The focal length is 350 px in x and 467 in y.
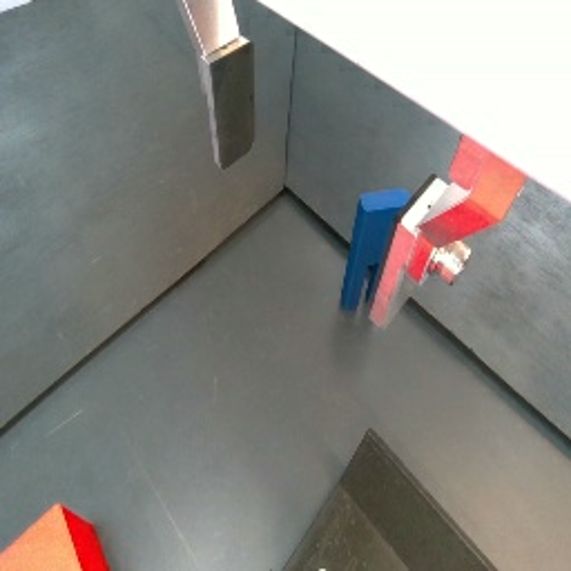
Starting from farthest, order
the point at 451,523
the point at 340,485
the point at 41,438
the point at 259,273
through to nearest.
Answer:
the point at 259,273 → the point at 41,438 → the point at 340,485 → the point at 451,523

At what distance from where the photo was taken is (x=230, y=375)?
12.15 inches

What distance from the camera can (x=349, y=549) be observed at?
24.1 cm

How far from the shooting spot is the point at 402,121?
0.345 metres

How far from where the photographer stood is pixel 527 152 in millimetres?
65

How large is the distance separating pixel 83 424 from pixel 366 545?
23.3 cm

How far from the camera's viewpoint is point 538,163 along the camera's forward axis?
0.065 m

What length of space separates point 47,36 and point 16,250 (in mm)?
134

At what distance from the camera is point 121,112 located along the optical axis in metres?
0.314

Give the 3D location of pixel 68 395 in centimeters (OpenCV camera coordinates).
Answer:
(-18.1, 7.0, 29.8)

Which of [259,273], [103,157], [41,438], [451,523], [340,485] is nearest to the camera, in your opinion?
[451,523]

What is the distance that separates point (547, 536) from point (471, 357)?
0.111m

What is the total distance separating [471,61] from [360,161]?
310 millimetres

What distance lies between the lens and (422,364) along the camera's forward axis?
0.314 metres

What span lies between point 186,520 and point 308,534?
0.090m

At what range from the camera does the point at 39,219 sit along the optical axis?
0.285m

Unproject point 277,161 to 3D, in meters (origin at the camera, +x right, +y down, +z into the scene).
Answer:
(-0.001, -0.109, 0.403)

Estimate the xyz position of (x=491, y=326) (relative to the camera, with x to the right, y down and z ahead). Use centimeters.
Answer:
(18.5, 2.5, 30.1)

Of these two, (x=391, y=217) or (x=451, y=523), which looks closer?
(x=451, y=523)

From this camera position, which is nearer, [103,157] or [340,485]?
[340,485]

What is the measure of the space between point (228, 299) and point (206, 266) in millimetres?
41

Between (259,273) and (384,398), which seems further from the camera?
(259,273)

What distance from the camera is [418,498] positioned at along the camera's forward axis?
0.231 metres
